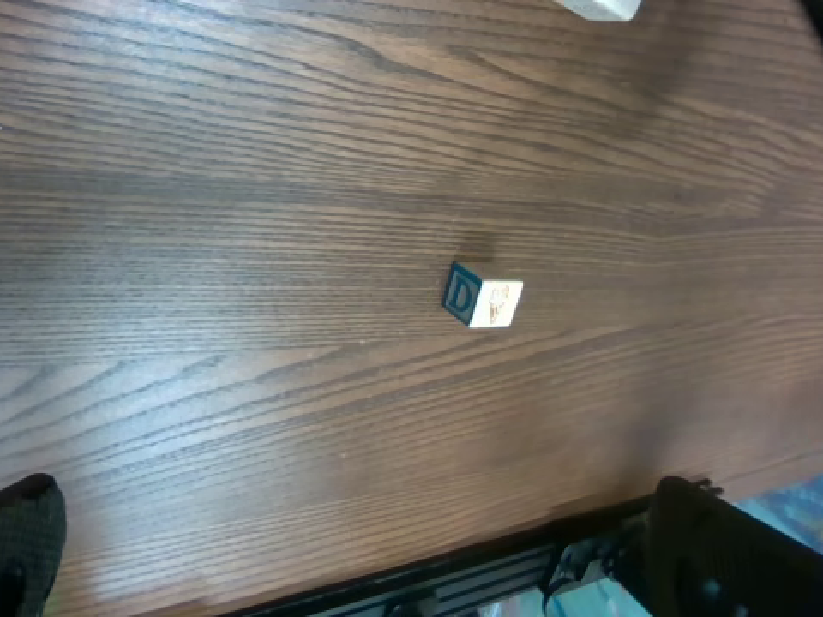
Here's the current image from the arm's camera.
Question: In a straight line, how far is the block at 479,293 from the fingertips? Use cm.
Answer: 22.7 cm

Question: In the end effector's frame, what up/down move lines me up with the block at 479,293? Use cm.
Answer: down: 5.5 cm

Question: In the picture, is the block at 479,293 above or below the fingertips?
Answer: above

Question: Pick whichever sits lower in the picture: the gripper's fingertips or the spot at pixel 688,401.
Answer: the gripper's fingertips

